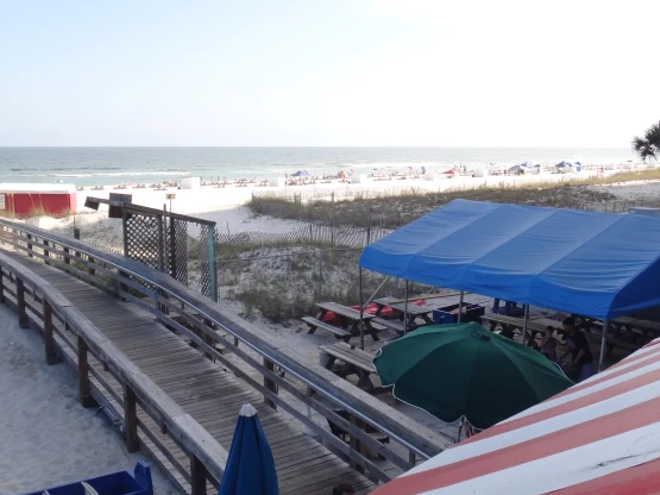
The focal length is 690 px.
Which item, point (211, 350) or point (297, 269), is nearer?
point (211, 350)

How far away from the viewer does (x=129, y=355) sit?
8.99 metres

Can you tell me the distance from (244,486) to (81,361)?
5560mm

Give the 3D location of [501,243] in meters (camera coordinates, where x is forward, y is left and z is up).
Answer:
(10.86, -2.72, 0.07)

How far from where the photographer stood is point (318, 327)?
13251mm

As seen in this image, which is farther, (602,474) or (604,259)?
(604,259)

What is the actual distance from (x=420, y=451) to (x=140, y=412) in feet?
16.0

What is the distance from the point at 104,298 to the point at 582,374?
7809mm

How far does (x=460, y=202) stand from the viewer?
13.4m

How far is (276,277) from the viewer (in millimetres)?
17563

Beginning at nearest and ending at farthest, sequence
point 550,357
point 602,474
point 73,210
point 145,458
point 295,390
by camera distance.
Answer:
point 602,474, point 295,390, point 145,458, point 550,357, point 73,210

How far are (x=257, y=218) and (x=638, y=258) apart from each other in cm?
2377

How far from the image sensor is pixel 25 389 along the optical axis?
34.3ft

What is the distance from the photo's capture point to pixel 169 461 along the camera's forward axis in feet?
25.4

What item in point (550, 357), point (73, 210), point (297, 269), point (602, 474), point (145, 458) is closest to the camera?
point (602, 474)

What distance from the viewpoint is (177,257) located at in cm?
1163

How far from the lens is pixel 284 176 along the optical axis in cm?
7468

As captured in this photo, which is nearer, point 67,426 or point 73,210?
point 67,426

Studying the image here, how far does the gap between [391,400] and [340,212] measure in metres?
22.2

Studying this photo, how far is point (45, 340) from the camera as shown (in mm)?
11362

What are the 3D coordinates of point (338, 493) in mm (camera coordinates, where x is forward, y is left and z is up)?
(5555, -69, -1976)

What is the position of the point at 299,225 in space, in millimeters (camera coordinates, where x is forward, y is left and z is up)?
(28533, 1259, 903)

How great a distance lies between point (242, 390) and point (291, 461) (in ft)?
5.51
